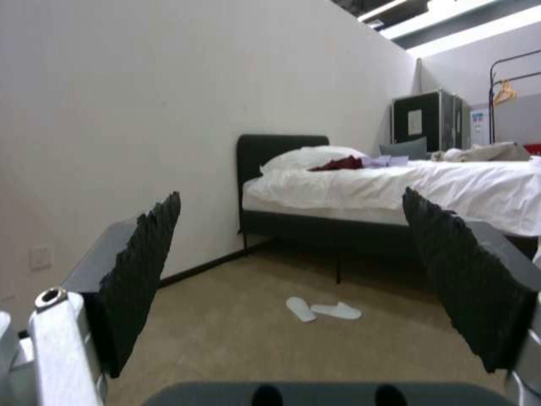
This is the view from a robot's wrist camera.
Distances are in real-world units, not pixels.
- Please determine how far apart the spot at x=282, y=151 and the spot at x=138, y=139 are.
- 4.3 feet.
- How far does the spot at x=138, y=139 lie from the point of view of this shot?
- 5.9 feet.
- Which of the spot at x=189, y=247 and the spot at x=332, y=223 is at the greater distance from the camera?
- The spot at x=189, y=247.
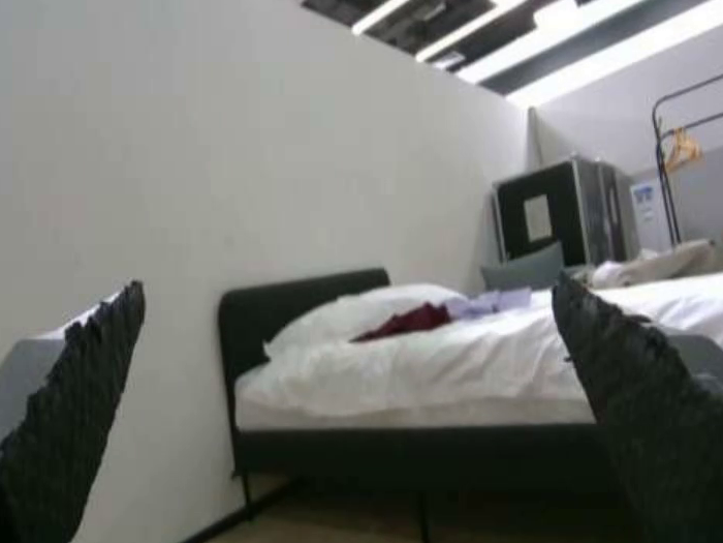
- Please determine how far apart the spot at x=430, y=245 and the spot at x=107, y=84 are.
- 8.1 feet.
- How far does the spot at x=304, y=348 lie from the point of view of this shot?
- 7.0 feet.
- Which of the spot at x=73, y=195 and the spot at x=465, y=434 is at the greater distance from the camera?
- The spot at x=73, y=195.
